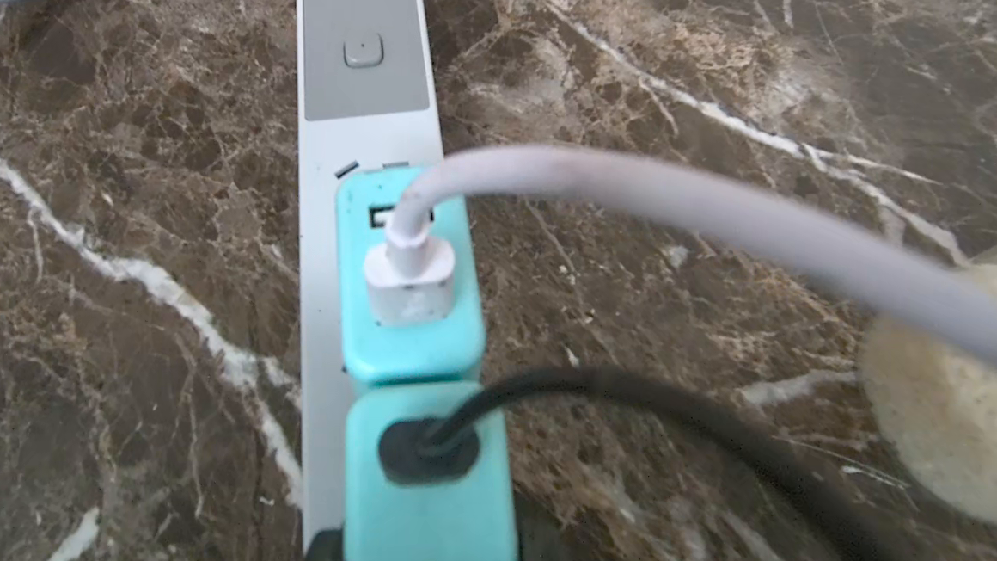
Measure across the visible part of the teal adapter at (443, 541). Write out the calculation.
Physical span ~ 2.5 cm
Opposite edges: (344, 549), (517, 536)
Apparent span = sqrt((517 - 344)**2 + (549 - 536)**2) = 173 px
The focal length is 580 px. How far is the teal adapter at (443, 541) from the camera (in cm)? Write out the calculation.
Depth = focal length * physical span / apparent span = 580 * 2.5 / 173 = 8.4 cm
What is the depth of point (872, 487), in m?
0.16
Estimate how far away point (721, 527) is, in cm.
15.8
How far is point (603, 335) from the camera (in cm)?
18.0
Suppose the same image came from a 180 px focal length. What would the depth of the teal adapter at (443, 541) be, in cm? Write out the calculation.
Depth = focal length * physical span / apparent span = 180 * 2.5 / 173 = 2.6 cm
